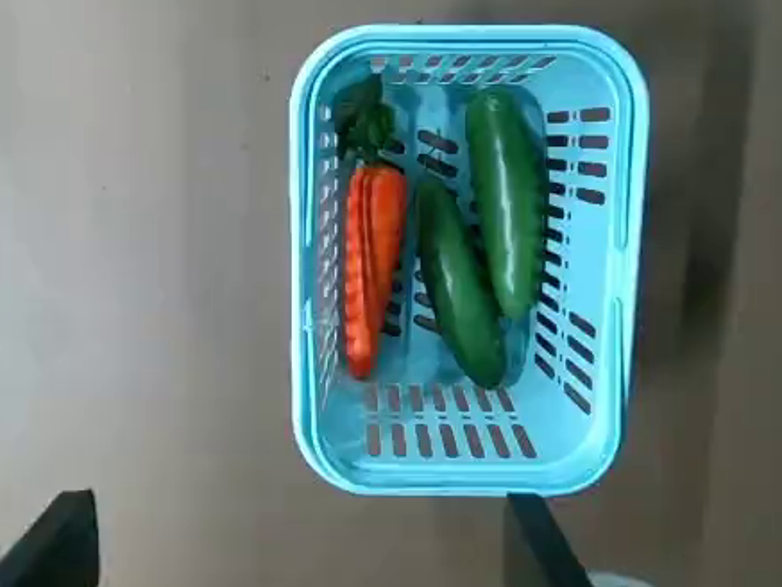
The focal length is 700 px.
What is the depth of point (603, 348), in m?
0.419
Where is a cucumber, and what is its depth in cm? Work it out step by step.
Position in the image: (462, 303)
Endpoints: (421, 179), (491, 388)
Apparent size = sqrt((491 - 421)**2 + (388 - 179)**2) = 220 px
True size ~ 16.4 cm
Distance from the camera = focal length * true size / apparent size = 700 * 16.4 / 220 = 52.2 cm
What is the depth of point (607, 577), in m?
0.584
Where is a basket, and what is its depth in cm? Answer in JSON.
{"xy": [410, 432], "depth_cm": 47.7}
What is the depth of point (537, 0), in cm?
51.0
